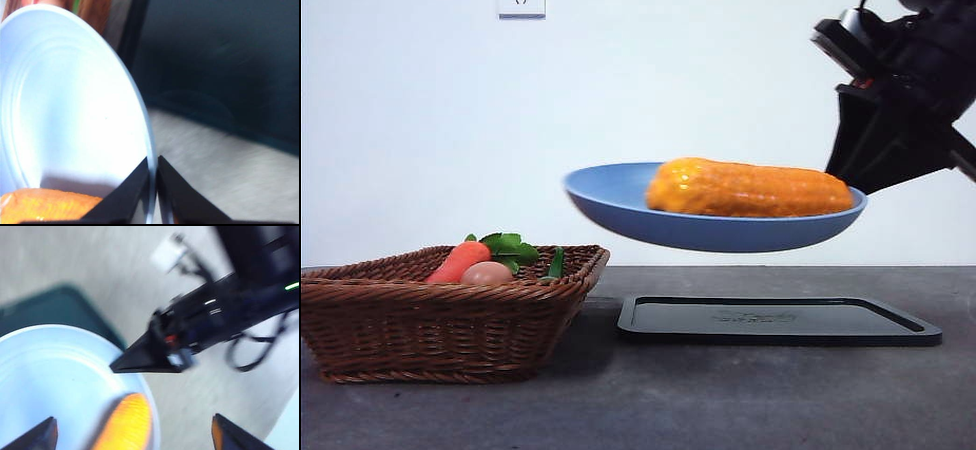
Operator: Work out how far the plate at pixel <14, 390> is from the camera's viewpoint. No need to be exact. Don't use digits.
Robot: Twenty-nine centimetres
Operator: What distance separates point <9, 380> from the camera? No need to be exact. Don't use digits.
Robot: Twenty-nine centimetres
Operator: Guess how far point <203, 448> is from the lens. No need to be exact. Don't use digits.
Robot: Forty-nine centimetres
